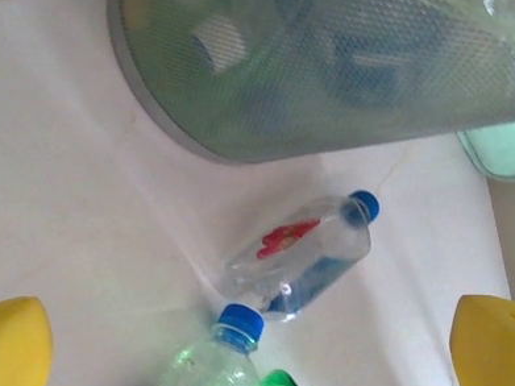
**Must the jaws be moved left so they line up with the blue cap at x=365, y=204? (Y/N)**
N

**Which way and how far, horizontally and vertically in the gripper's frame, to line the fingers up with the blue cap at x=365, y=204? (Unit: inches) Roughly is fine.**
right: 4, then down: 7

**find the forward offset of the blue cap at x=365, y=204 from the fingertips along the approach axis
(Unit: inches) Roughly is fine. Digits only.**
12

